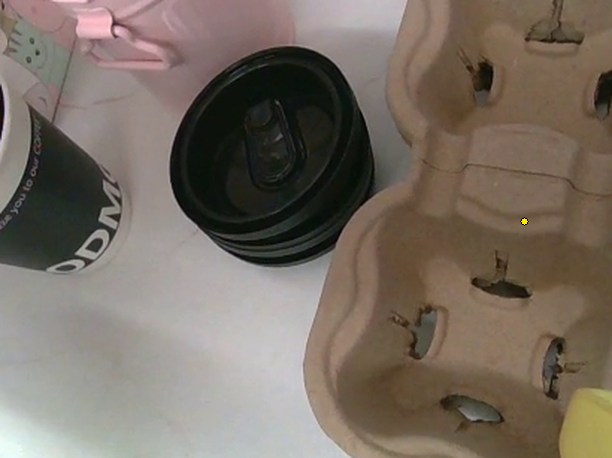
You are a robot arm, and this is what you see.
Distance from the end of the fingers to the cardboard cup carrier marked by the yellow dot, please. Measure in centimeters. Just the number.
13.1
